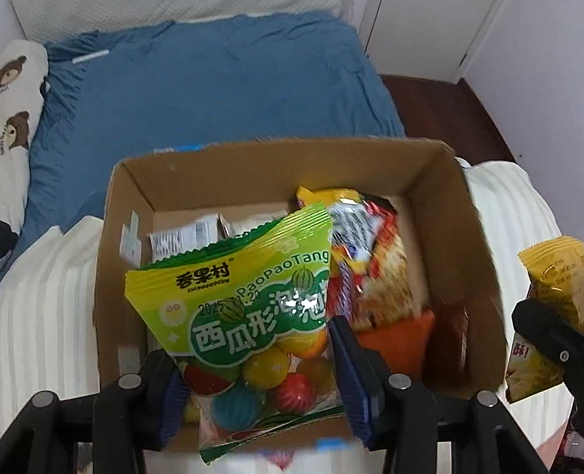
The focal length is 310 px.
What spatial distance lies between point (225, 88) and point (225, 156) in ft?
2.423

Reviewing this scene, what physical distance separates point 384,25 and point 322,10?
45.0cm

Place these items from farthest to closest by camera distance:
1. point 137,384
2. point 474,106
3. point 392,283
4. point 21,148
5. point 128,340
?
point 474,106
point 21,148
point 392,283
point 128,340
point 137,384

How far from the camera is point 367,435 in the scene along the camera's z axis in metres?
0.069

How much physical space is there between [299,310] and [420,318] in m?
0.216

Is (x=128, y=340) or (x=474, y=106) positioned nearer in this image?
(x=128, y=340)

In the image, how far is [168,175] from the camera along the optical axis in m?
0.275

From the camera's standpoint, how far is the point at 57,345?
25.3 cm

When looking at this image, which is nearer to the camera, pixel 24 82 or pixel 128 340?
pixel 128 340

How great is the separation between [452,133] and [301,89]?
3.806 ft

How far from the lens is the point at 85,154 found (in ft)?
2.380

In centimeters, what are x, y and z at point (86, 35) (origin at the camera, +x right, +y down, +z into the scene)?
(-84.0, -86.6, 87.0)

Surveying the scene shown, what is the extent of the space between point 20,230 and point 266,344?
883mm

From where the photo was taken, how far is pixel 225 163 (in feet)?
0.901

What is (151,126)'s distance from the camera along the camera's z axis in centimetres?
78.7

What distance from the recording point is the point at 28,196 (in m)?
0.642

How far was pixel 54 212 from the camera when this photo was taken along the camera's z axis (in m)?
0.644

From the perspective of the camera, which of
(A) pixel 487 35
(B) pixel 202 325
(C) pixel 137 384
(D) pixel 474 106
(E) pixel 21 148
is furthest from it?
(D) pixel 474 106

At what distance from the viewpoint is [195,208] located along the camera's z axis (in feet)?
1.085

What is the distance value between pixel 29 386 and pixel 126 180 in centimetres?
27.7

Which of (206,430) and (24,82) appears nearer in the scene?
(206,430)

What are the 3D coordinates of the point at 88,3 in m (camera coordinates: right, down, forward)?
(-0.806, -0.983, 0.777)

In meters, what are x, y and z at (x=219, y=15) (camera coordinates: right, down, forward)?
(-0.288, -0.961, 1.054)
